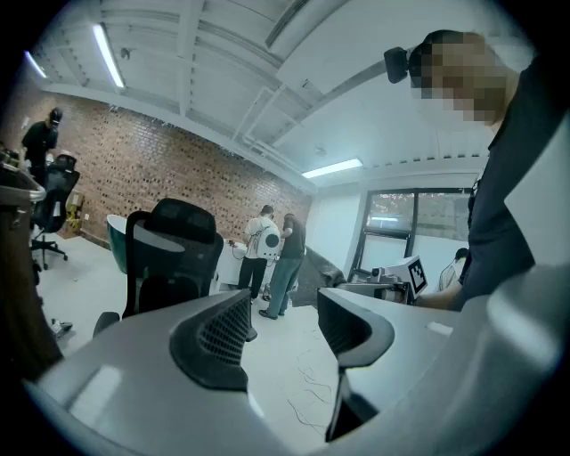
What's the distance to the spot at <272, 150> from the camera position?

From where the picture was taken, the spot at <272, 150> is about 2.29 metres away.

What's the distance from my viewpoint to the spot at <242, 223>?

From the lens, the spot at <242, 223> is about 2.59 metres away.

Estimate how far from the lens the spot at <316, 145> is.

The camera sees the spot at <316, 145> at a depth of 2.16 metres.

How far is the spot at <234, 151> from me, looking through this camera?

From the lens, the spot at <234, 151> is about 2.34 metres away.

